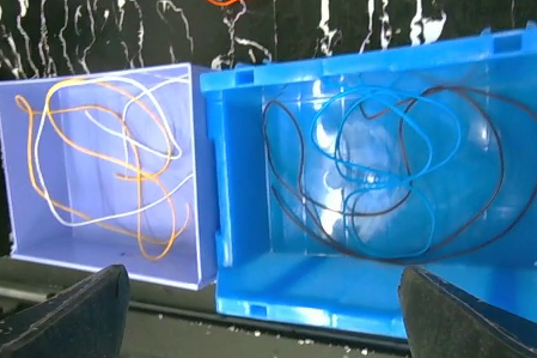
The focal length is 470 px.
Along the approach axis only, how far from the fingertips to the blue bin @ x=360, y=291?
7.4 centimetres
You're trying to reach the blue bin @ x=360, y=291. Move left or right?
right
